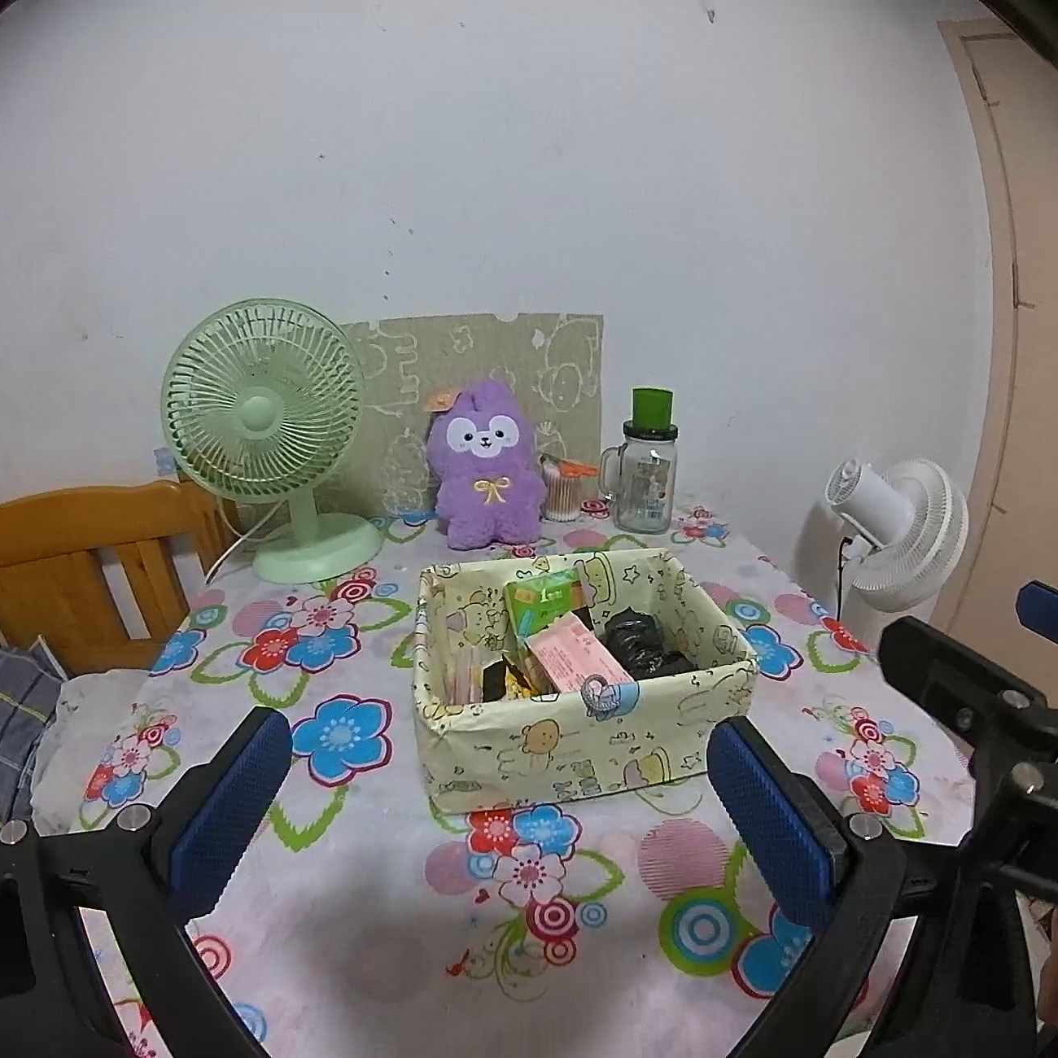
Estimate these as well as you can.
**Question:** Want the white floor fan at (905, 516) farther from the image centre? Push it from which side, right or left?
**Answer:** Left.

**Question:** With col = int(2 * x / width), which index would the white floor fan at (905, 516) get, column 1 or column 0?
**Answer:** Column 1.

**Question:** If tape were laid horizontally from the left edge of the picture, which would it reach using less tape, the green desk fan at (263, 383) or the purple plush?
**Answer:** The green desk fan.

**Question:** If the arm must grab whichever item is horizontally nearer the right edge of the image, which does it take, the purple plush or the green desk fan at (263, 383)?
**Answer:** The purple plush.

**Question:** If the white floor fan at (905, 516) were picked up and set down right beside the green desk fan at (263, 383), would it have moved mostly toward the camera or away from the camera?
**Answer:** Toward the camera.

